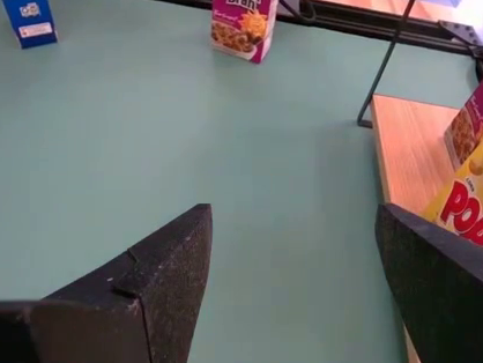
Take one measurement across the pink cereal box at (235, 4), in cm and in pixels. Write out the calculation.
Actual size ≈ 7.6 cm
Edges: (213, 1), (275, 10)
Apparent size = √((275 − 213)² + (10 − 1)²) = 63 px
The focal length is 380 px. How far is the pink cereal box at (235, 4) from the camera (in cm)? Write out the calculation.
Depth = focal length × actual size / apparent size = 380 × 7.6 / 63 = 45.8 cm
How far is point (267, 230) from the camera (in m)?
0.339
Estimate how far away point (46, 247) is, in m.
0.296
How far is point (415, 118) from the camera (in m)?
0.406
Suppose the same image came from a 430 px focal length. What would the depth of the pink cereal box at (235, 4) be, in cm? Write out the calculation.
Depth = focal length × actual size / apparent size = 430 × 7.6 / 63 = 51.9 cm
